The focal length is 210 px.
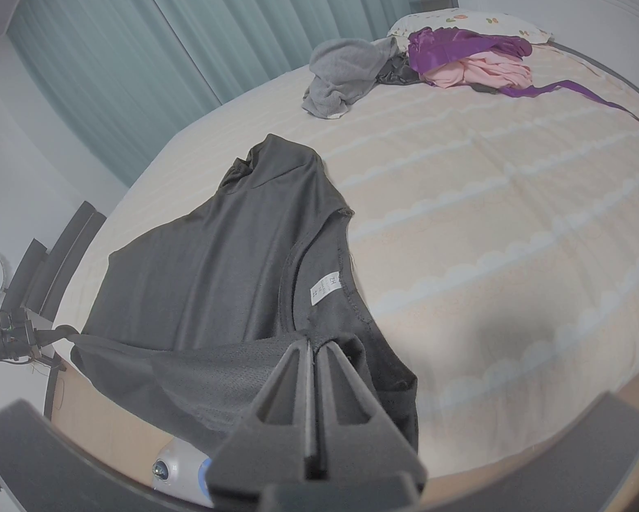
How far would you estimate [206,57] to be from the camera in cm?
96.7

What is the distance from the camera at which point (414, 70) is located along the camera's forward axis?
0.332m

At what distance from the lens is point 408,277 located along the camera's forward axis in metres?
0.166

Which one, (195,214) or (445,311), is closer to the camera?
(445,311)

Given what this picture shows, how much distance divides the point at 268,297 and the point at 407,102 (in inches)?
15.48

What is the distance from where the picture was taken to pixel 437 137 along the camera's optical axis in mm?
235

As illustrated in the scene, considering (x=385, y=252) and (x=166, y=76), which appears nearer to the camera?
(x=385, y=252)

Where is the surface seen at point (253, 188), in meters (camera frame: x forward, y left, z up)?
(0.305, 0.102, 0.103)

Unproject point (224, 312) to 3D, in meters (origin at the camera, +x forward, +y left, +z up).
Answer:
(0.202, 0.096, -0.059)

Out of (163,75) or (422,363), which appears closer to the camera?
(422,363)

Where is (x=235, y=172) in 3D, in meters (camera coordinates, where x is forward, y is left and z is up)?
(0.333, 0.147, 0.143)

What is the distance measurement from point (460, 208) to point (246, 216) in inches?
10.01

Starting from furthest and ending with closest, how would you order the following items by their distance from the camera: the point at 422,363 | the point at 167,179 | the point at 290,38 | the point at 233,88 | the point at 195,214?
1. the point at 233,88
2. the point at 290,38
3. the point at 167,179
4. the point at 195,214
5. the point at 422,363

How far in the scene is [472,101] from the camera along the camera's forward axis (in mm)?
250

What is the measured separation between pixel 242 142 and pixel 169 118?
1.622 m

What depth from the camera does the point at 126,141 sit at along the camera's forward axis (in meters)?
1.413

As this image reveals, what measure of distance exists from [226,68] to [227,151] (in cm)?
127.2

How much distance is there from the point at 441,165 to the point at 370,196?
93 millimetres

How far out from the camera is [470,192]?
0.589 ft

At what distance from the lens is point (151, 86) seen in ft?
3.412

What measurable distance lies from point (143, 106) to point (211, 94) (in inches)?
26.56

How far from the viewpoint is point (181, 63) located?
957mm

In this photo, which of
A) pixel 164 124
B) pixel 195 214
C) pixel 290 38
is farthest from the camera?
pixel 164 124
